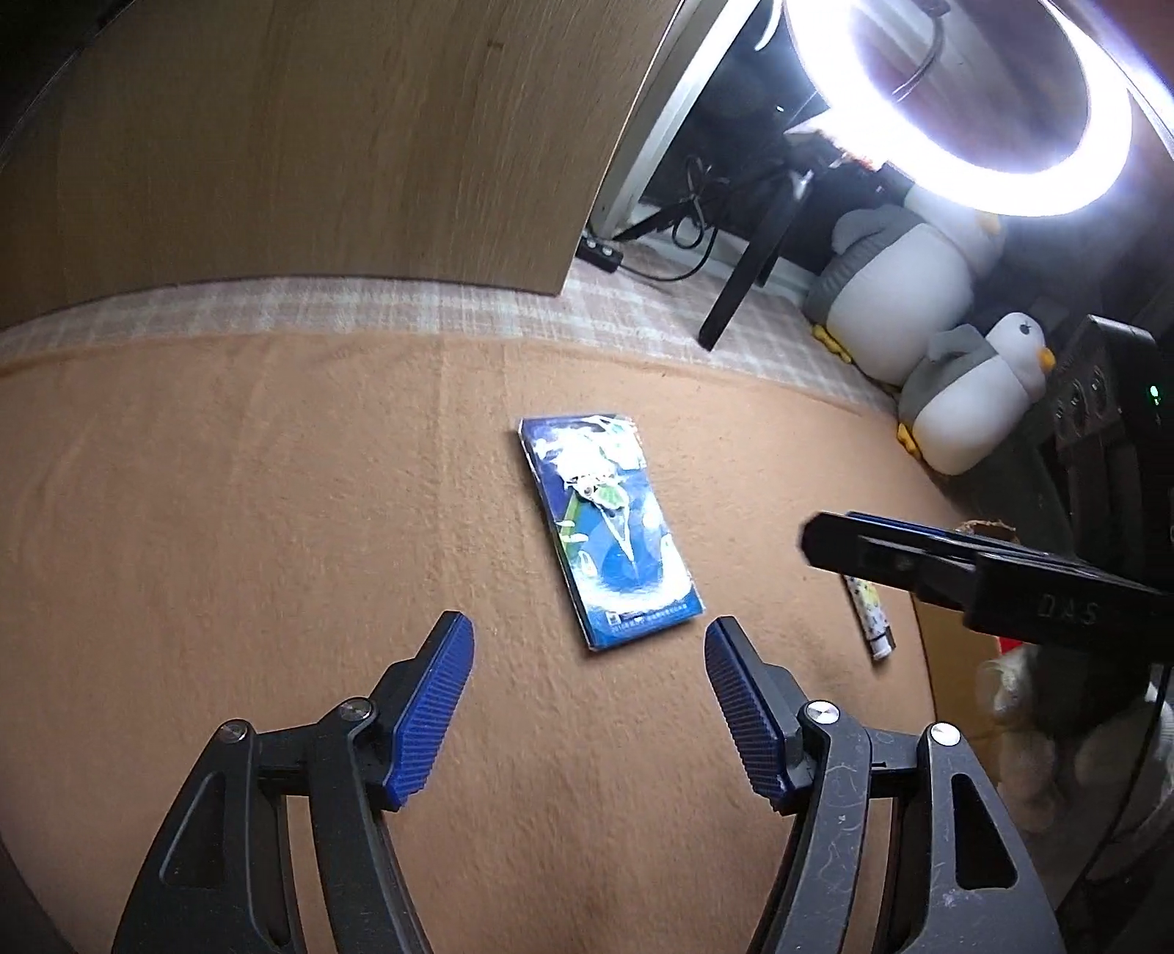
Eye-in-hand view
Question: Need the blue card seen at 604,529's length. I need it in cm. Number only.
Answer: 10.9

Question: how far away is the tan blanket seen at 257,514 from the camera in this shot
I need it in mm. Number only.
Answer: 147

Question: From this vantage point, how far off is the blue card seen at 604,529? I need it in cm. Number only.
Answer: 19.8

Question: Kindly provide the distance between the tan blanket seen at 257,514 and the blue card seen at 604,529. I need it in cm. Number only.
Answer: 15.0

